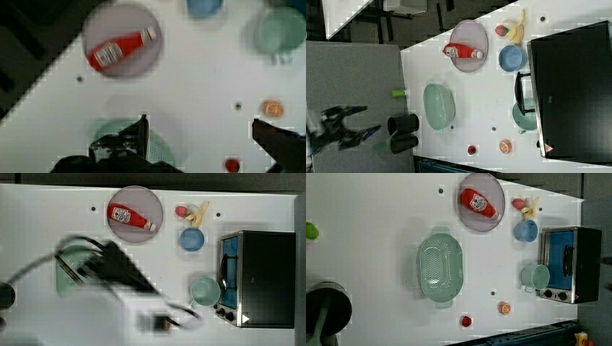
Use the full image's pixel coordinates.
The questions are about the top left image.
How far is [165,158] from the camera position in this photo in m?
0.568

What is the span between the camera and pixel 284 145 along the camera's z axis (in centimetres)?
13.1

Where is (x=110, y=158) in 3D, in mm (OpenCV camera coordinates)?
(-21, 34, 102)

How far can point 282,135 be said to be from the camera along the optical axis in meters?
0.135

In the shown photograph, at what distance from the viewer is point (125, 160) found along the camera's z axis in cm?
9.7

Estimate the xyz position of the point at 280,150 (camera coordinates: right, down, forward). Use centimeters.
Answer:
(7.6, 4.1, 13.6)

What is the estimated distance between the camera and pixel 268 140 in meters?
0.151

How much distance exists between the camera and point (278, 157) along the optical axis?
137 millimetres

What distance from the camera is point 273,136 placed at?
0.476ft

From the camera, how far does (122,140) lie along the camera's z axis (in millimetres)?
120

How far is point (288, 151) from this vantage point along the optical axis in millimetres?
128
